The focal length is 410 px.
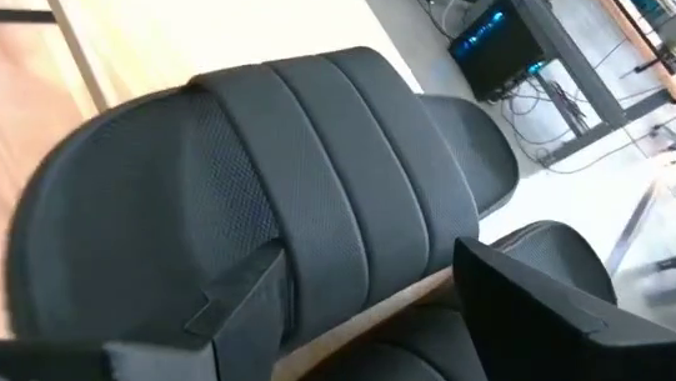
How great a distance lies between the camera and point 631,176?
3707mm

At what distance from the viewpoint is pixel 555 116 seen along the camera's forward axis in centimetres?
288.4

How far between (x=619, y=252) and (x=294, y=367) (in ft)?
11.248

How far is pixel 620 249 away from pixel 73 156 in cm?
354.7

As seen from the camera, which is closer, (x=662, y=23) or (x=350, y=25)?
(x=350, y=25)

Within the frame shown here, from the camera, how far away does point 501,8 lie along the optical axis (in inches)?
97.78

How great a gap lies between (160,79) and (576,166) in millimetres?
3575

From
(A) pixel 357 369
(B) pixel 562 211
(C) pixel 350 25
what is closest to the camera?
(A) pixel 357 369

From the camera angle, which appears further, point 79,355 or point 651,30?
point 651,30

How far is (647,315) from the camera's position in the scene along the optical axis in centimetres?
272.1

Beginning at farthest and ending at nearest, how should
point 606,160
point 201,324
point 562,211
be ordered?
point 606,160
point 562,211
point 201,324

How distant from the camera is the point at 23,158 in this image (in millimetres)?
255

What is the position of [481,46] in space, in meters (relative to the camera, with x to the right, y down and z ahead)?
(0.934, -0.935, 2.601)

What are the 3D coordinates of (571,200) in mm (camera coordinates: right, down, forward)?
(1651, 70, 2839)

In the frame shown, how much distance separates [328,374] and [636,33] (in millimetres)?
2962

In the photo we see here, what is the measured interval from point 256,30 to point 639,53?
9.663ft

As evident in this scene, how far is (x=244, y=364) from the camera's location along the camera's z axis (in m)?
0.070

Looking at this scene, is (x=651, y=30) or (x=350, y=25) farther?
(x=651, y=30)

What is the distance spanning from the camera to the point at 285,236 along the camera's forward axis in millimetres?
107

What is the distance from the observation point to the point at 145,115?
12.0 cm

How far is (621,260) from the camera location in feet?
9.319

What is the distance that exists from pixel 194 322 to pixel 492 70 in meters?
2.819

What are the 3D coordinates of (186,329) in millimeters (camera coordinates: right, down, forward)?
(-22, 21, 60)
